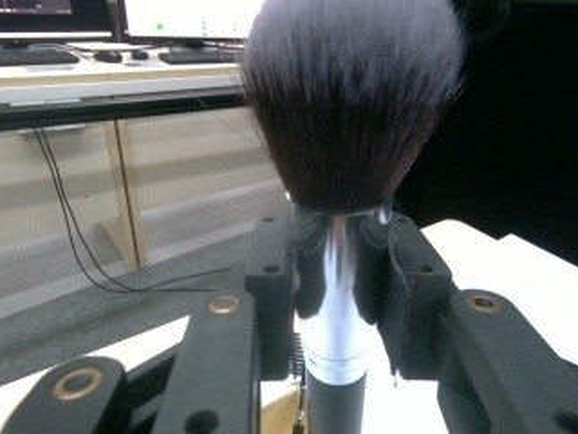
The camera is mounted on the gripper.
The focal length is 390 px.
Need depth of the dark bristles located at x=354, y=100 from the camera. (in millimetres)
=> 68 millimeters
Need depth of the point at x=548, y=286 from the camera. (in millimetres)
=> 489 millimeters
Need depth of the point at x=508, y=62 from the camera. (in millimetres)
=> 1063 millimeters
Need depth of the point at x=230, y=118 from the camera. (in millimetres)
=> 1491 millimeters
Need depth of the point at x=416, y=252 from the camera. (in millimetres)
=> 83 millimeters
